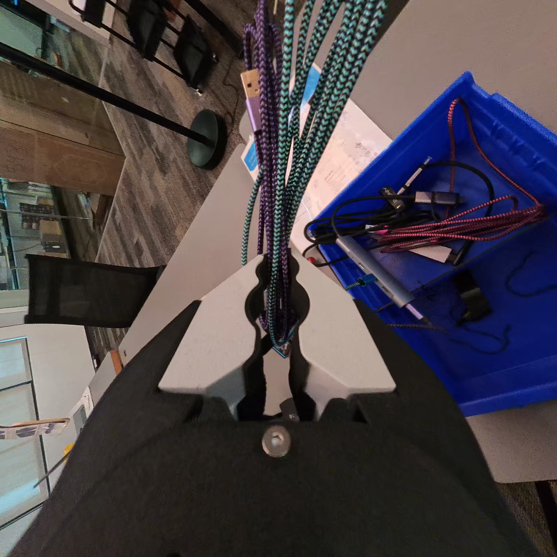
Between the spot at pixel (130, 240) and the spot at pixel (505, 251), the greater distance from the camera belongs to the spot at pixel (130, 240).
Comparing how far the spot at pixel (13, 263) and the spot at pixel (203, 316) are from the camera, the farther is the spot at pixel (13, 263).
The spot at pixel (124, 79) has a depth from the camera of 2.52 m.
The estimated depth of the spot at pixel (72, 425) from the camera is 3.35 m.
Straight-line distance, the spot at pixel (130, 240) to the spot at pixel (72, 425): 2.90 m.
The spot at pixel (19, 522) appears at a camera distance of 2.66 m.
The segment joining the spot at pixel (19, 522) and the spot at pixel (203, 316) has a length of 4.77 m.
